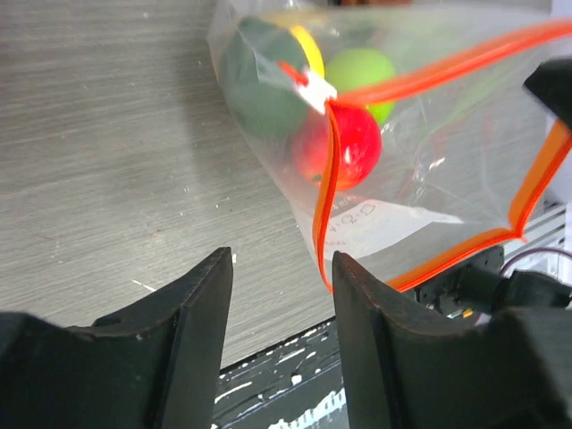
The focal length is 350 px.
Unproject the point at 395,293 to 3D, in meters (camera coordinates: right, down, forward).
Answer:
(0.030, 0.021, 0.096)

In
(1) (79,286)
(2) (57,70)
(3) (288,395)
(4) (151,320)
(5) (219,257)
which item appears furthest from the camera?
(3) (288,395)

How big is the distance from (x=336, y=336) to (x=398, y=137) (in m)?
0.26

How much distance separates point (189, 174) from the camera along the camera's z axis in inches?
12.71

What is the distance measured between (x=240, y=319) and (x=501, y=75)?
508 mm

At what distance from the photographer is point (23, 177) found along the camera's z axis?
264 millimetres

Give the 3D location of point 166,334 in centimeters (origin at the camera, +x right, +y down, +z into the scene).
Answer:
(-2.2, 2.2, 6.5)

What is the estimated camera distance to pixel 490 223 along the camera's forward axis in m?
0.56

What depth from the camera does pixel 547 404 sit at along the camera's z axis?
3.1 centimetres

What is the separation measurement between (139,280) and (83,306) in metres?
0.05

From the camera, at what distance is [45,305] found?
0.28 meters

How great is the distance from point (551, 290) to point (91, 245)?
503 millimetres

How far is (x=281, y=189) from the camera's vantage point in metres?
0.37

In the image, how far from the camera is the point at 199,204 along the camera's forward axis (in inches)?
13.07

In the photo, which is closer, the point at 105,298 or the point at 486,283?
the point at 105,298

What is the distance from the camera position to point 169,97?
0.30 meters

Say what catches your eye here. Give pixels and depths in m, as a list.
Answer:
- bag (429, 179): 0.475 m

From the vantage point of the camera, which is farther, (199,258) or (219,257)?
(199,258)
